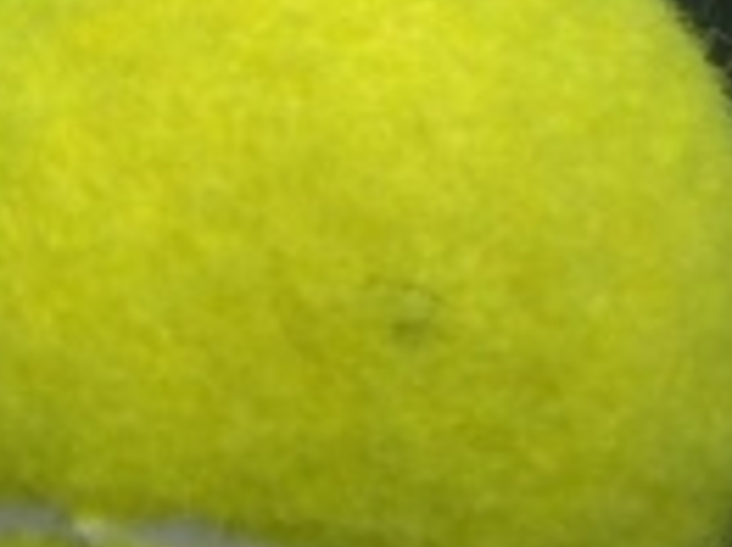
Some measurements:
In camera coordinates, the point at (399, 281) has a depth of 0.061 m.
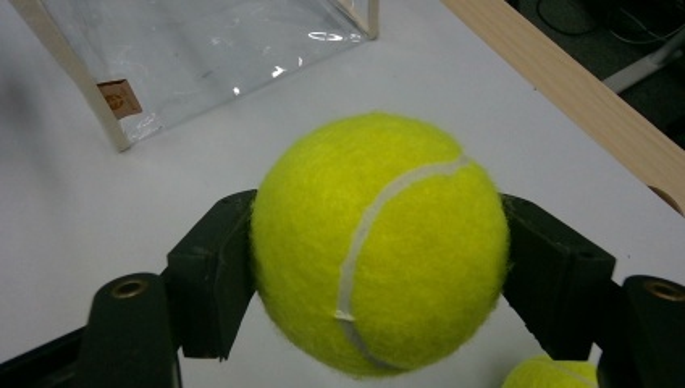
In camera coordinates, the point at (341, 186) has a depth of 0.072 m.
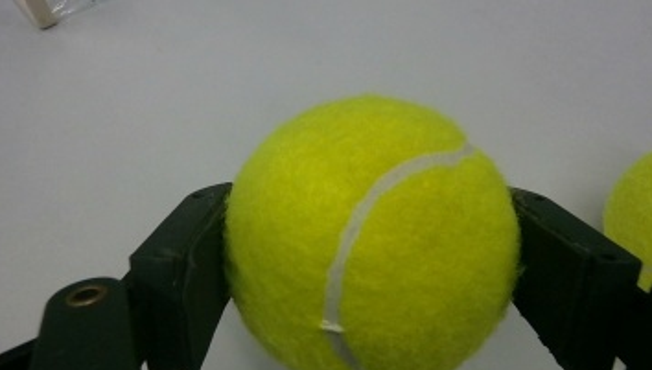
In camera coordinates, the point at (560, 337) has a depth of 0.074 m.
